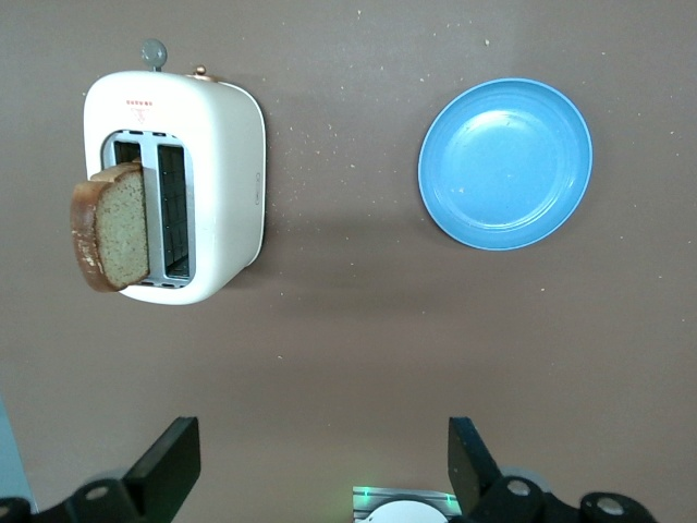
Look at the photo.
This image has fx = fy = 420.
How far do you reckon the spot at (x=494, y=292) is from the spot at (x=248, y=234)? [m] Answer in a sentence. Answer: distance from the spot at (x=494, y=292) to the spot at (x=248, y=234) is roughly 0.328 m
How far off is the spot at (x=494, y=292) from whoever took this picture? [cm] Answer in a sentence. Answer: The camera sees the spot at (x=494, y=292) at a depth of 56.5 cm.
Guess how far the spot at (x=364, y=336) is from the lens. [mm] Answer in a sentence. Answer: Relative to the camera, the spot at (x=364, y=336) sits at a depth of 600 mm.
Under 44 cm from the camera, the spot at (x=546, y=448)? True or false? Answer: false
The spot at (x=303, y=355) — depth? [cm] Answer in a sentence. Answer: The camera is separated from the spot at (x=303, y=355) by 61.8 cm.
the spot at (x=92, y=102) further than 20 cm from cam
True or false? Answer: true
